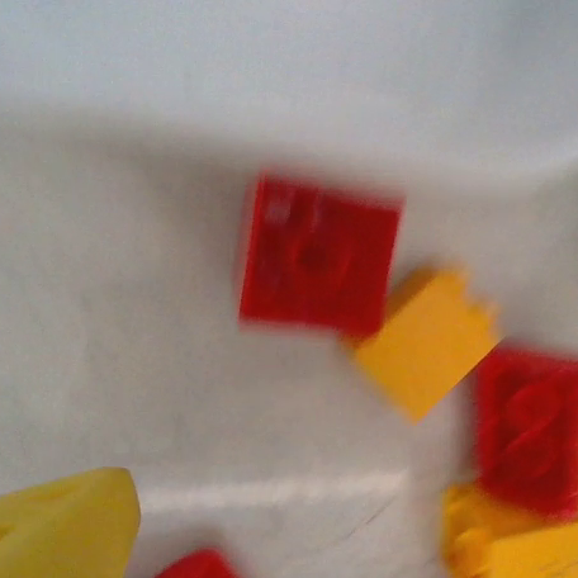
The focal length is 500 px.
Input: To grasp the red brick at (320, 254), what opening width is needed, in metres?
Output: 0.032 m
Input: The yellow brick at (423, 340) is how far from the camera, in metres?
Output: 0.148 m
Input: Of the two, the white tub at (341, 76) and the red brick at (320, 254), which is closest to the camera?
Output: the red brick
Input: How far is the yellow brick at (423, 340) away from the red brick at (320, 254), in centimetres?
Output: 5.2 cm
